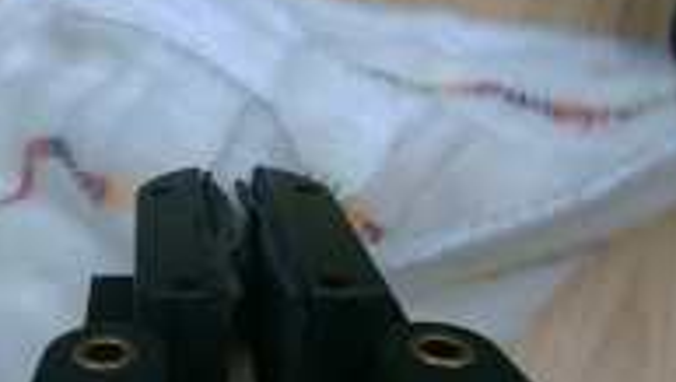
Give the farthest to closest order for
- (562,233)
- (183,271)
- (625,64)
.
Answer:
(625,64) > (562,233) > (183,271)

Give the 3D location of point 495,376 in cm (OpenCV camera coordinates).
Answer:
(1.4, 1.8, 7.5)

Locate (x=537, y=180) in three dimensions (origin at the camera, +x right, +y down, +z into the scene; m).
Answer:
(0.043, -0.002, 0.186)

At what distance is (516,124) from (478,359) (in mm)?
120

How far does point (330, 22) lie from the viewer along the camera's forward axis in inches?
8.20

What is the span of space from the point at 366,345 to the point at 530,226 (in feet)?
0.32

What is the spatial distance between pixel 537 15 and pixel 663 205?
0.06 meters

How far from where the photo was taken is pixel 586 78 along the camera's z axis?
202 mm

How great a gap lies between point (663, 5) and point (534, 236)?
8.8cm

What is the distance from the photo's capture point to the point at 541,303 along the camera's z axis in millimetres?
175

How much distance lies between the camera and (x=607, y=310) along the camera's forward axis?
0.577 ft

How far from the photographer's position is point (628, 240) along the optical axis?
7.33 inches

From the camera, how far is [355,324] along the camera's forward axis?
0.275 feet

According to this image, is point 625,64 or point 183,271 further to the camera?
point 625,64

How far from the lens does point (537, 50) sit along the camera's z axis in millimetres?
208

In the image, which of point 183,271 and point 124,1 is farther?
point 124,1

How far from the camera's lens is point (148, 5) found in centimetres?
19.3
